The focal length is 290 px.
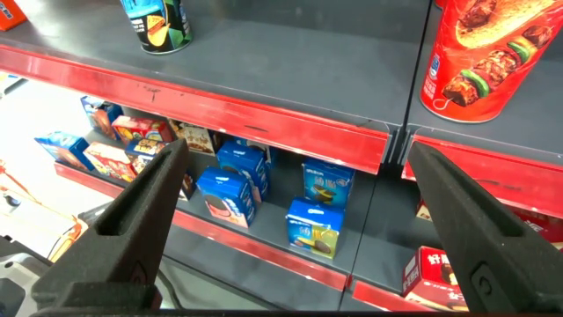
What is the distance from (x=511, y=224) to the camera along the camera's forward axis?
0.08 metres

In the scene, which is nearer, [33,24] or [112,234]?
[112,234]

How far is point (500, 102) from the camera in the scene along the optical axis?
26.4 cm

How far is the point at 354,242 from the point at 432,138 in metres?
0.36

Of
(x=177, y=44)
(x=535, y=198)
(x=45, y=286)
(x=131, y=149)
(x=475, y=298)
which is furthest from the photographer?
(x=131, y=149)

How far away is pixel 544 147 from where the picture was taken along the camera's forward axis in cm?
25.9

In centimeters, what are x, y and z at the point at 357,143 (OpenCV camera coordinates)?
(7.7, -1.4, 29.3)

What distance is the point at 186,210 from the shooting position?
0.63 metres

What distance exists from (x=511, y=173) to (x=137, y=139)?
63.8 cm

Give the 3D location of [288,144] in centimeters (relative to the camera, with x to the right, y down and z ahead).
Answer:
(0.9, -1.4, 31.7)

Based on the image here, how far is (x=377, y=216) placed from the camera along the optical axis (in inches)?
24.29

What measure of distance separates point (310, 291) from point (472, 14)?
66.2 centimetres

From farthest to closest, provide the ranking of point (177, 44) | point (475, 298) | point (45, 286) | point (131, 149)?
1. point (131, 149)
2. point (177, 44)
3. point (475, 298)
4. point (45, 286)

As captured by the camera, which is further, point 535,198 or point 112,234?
point 535,198

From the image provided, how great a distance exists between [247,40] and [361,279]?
461 millimetres

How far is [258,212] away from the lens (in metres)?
0.62

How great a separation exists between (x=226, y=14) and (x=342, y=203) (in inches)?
15.84

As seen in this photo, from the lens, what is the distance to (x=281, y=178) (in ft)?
2.21

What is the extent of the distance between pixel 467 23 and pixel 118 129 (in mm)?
717

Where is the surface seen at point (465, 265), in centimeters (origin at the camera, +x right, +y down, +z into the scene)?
(5.6, 3.3, 8.7)

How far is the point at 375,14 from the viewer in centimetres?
40.3

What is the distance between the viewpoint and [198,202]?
638 mm

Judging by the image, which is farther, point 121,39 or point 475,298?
point 121,39
